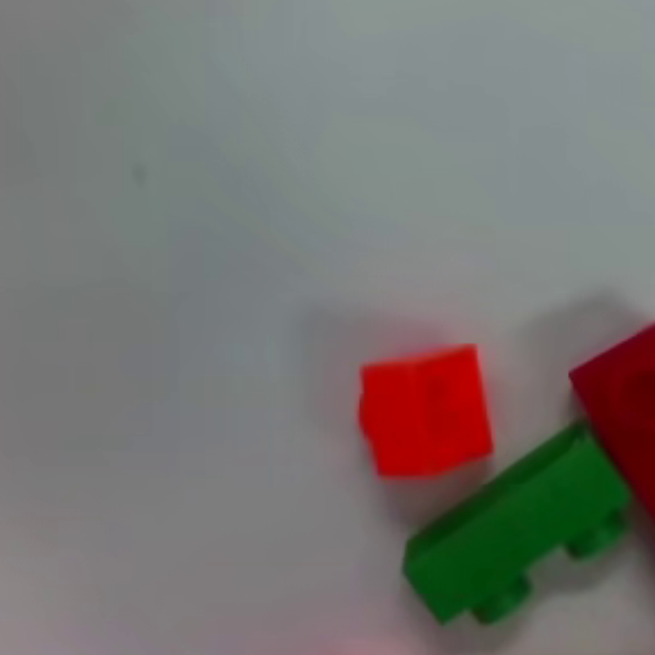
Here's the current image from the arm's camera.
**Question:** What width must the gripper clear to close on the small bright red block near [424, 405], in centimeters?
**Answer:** 1.7 cm.

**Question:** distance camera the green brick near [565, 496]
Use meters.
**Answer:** 0.183 m.

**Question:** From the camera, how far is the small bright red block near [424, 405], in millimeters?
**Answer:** 187 mm.

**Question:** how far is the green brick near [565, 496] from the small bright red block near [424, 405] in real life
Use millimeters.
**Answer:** 22 mm.

